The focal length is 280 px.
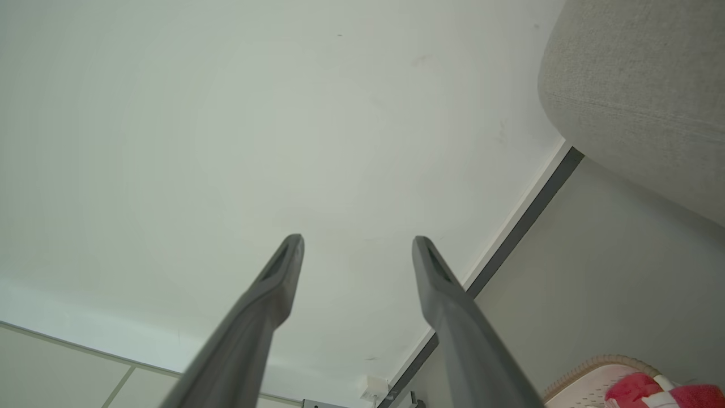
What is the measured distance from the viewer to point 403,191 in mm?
665

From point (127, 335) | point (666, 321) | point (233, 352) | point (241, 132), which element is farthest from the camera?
point (127, 335)

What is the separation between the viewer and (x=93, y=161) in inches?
24.62

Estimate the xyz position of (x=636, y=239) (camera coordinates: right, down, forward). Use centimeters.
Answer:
(47.8, 2.4, 46.3)

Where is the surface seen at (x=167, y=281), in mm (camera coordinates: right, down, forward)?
(-579, 166, 816)

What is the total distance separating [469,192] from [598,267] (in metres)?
0.292

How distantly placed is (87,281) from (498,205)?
120.5cm

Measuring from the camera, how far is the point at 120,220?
0.707 meters

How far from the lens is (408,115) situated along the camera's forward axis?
578mm

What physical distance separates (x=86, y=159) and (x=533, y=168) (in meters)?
1.040

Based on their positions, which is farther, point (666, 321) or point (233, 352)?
point (666, 321)

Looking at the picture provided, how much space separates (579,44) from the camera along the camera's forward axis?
26.1cm

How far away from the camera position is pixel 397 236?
0.730 m

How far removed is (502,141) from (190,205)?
0.755m

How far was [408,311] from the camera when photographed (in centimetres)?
87.2

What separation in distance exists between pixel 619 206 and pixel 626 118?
39.6 centimetres

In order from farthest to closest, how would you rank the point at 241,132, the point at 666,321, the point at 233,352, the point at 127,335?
the point at 127,335 → the point at 241,132 → the point at 666,321 → the point at 233,352

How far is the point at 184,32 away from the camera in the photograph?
50.2 centimetres

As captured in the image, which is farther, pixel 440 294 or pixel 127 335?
pixel 127 335

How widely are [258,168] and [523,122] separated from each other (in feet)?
1.936

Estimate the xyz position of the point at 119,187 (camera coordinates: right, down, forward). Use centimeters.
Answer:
(-59.4, -9.5, 66.1)

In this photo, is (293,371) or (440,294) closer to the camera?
(440,294)

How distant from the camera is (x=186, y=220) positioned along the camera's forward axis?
0.709m
